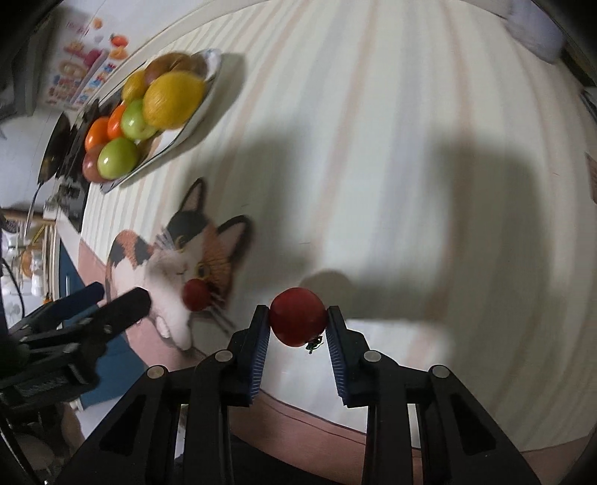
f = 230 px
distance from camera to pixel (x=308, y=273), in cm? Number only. 14.9
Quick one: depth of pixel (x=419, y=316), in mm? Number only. 121
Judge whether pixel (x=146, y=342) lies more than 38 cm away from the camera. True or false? false
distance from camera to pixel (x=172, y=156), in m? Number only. 0.213
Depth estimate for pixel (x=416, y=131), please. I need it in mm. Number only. 124
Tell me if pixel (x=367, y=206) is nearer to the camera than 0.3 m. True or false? true
